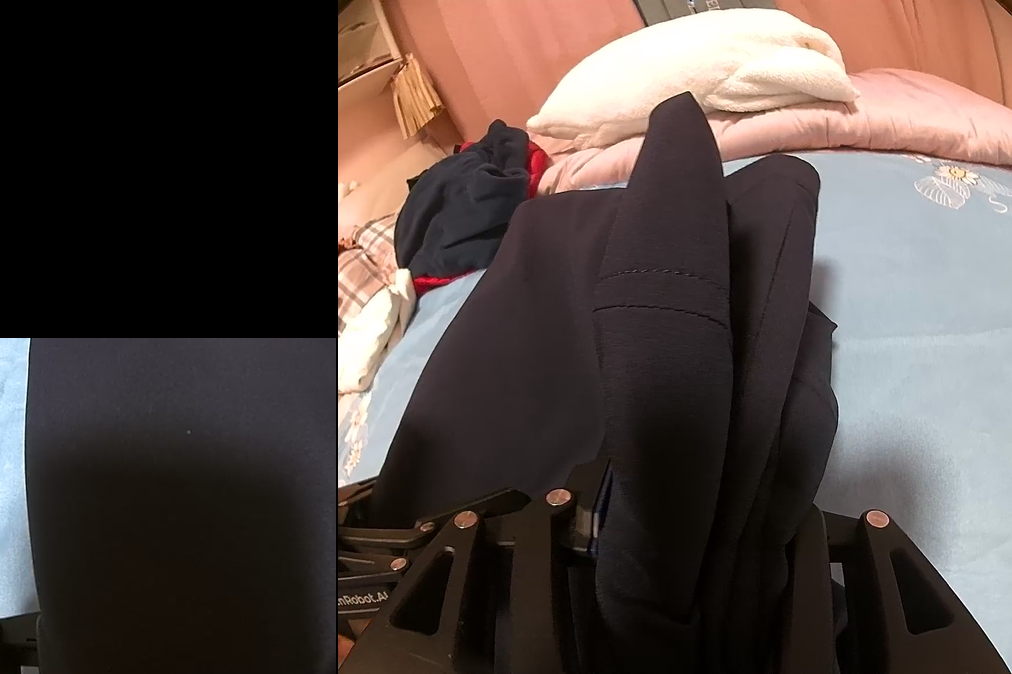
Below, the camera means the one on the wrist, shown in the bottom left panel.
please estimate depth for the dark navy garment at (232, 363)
About 0.096 metres.
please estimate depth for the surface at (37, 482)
About 0.083 metres.
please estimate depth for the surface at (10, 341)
About 0.170 metres.
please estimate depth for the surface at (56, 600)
About 0.076 metres.
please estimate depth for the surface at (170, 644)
About 0.078 metres.
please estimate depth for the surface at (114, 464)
About 0.086 metres.
